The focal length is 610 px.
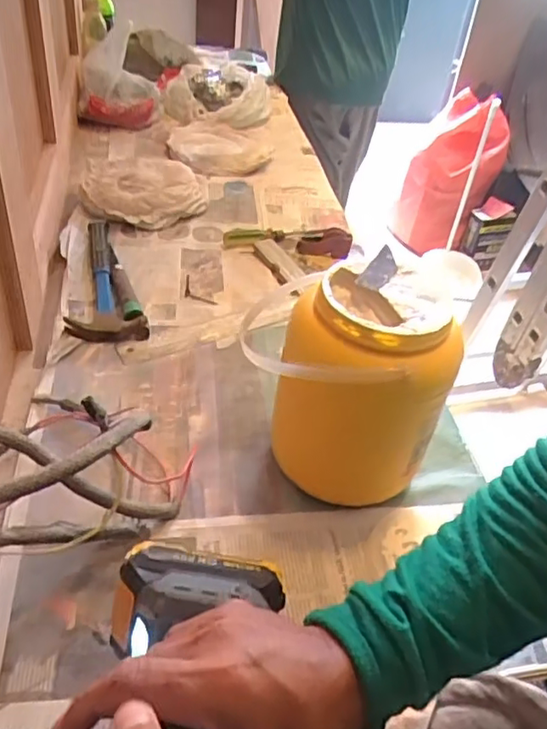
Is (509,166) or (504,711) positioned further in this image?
(509,166)

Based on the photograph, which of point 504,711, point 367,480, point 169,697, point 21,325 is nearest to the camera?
point 169,697

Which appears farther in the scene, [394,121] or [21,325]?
[394,121]

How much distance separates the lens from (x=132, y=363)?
73.2 cm

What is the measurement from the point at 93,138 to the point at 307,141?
16.64 inches

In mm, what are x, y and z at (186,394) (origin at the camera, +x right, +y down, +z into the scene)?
(-102, 35, 710)

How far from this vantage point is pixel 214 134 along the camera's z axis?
1162 millimetres

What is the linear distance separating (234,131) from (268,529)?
0.863 metres

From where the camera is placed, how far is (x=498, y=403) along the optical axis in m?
1.758

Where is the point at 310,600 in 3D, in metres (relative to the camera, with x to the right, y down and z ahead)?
(0.032, 0.207, 0.543)

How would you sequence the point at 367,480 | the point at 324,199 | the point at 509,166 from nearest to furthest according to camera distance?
the point at 367,480
the point at 324,199
the point at 509,166

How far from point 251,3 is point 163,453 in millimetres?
2039

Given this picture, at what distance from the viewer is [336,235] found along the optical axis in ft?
3.024

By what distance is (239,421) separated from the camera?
2.221 feet

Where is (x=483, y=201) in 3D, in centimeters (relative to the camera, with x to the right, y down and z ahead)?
(71.6, -55.5, 206.5)

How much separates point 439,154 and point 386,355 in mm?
1558

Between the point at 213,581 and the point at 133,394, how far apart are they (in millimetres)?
333

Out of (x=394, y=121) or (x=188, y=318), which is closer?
(x=188, y=318)

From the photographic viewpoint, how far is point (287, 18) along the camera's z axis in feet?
6.639

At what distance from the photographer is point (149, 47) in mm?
1277

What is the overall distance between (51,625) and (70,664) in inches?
1.43

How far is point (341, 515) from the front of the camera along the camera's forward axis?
603mm

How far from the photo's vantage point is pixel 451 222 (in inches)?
85.66
